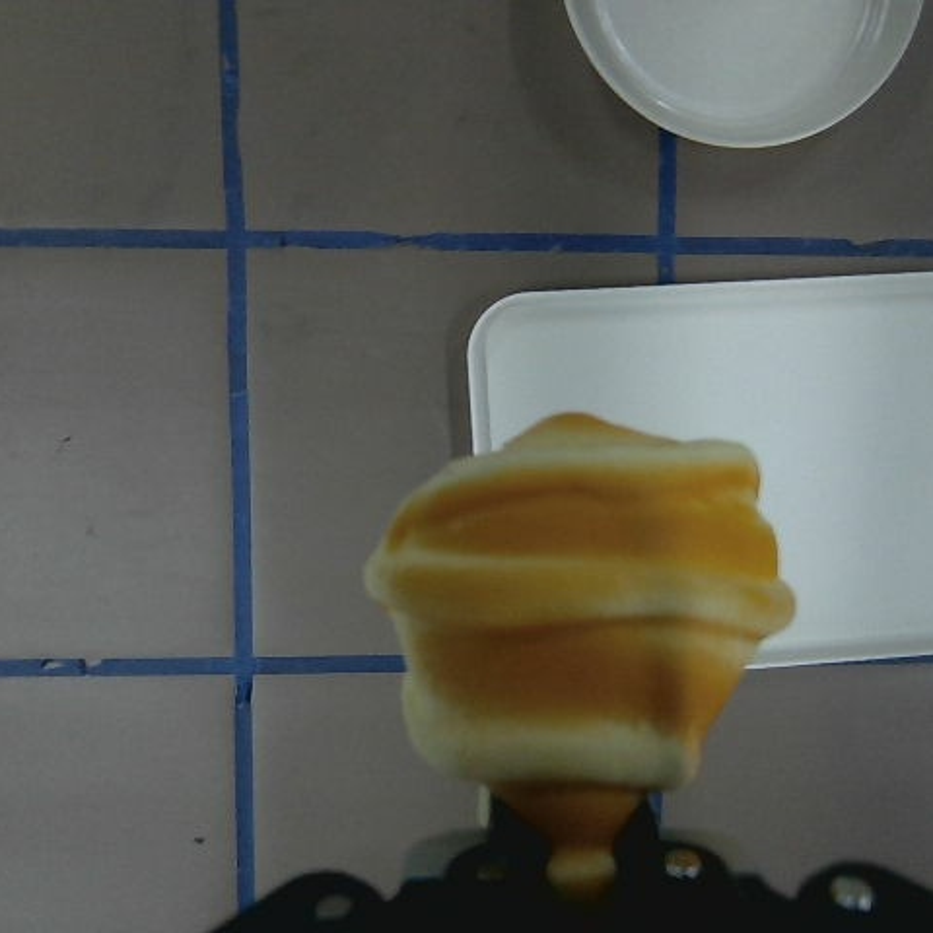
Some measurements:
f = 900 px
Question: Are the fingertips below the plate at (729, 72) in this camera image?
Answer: yes

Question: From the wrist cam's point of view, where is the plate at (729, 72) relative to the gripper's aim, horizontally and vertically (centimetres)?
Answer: right 11.1, up 23.5

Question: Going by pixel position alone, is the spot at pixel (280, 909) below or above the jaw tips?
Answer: below

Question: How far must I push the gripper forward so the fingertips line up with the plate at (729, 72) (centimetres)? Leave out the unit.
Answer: 35.0

